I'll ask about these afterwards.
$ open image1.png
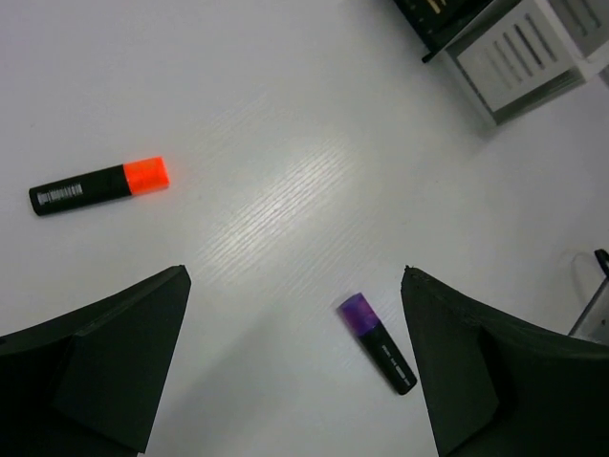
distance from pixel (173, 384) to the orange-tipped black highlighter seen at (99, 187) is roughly 174mm
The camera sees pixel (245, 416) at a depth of 322mm.
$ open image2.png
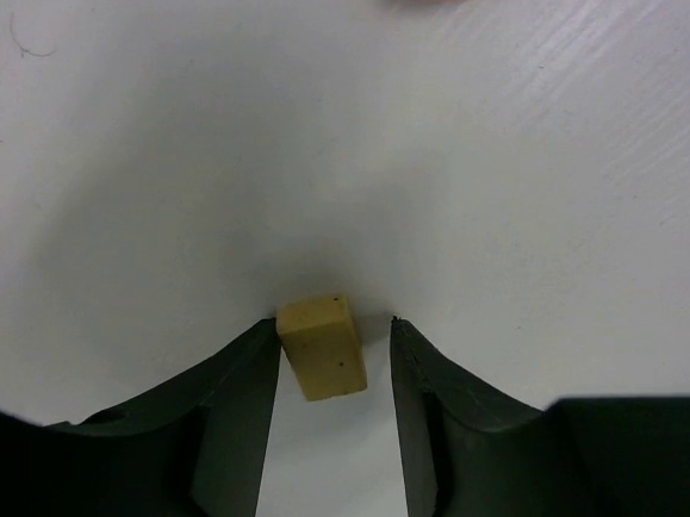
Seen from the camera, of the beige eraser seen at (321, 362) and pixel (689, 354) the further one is pixel (689, 354).
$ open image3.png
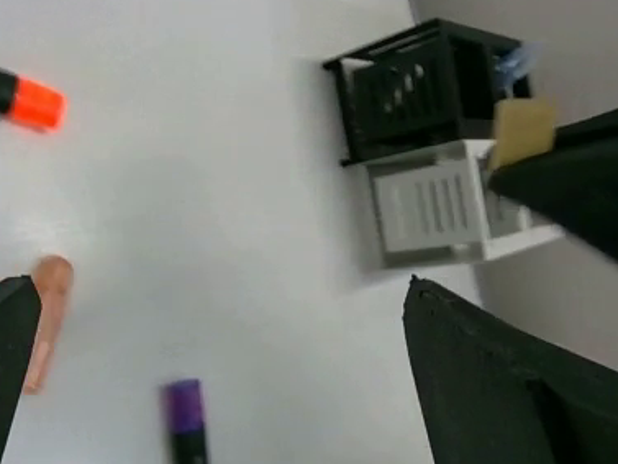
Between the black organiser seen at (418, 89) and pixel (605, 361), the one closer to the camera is the black organiser seen at (418, 89).
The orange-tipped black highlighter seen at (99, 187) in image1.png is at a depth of 307mm.
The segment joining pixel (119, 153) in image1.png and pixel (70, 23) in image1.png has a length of 127mm.
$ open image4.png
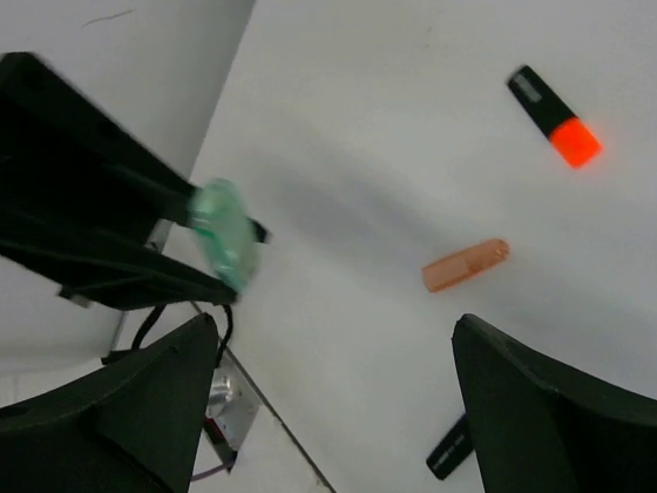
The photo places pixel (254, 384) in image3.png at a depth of 515mm.
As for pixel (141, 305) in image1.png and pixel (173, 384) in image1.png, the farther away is pixel (173, 384) in image1.png.
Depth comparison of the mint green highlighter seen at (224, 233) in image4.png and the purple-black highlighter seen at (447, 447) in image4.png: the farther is the purple-black highlighter.
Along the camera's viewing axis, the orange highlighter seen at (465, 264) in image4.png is 416mm out.
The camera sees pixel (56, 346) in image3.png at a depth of 389mm.
